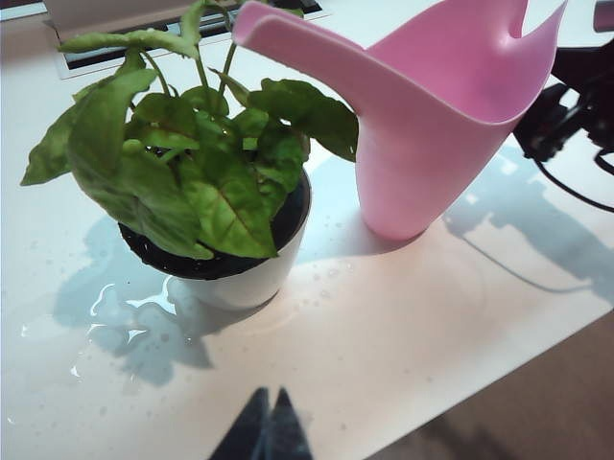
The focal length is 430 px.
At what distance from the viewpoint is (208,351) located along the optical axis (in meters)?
0.39

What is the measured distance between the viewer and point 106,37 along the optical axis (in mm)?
220

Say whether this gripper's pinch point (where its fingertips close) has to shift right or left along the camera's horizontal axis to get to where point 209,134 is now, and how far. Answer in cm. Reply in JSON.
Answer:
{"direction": "left", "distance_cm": 4.8}

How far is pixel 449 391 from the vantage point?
38.3 centimetres

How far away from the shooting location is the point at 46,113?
1.744 ft

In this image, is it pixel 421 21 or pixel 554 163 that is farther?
pixel 554 163

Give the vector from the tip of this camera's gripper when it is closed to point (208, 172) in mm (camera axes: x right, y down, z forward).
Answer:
(-46, -68, 130)

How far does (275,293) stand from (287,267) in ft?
0.24

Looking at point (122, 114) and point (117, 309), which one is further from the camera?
point (117, 309)

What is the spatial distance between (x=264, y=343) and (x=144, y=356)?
0.10 m

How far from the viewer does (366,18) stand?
0.68 metres

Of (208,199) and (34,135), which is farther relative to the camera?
(34,135)

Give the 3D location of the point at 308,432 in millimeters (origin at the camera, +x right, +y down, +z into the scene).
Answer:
(-6, 165, 358)

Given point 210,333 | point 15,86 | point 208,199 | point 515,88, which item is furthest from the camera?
point 15,86

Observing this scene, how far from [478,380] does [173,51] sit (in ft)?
1.16

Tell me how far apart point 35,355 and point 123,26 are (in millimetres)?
487

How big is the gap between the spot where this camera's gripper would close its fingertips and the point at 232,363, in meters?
0.31

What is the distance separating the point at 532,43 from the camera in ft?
1.11

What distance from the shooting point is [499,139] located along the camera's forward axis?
30.8 cm

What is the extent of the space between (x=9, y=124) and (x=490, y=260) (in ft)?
1.88

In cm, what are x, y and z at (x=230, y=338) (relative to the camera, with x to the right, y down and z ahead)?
(-7.7, 9.8, 39.6)

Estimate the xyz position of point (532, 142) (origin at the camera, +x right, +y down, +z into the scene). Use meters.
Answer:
(0.180, -0.074, 0.362)

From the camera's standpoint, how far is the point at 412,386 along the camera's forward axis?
383 mm

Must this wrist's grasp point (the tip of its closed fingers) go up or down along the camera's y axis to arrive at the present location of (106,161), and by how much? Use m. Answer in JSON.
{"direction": "up", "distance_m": 0.065}

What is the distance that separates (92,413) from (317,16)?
605 millimetres

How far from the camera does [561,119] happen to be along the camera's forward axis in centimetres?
35.1

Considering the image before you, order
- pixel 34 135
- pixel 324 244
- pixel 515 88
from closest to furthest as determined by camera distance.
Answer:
pixel 515 88 < pixel 324 244 < pixel 34 135
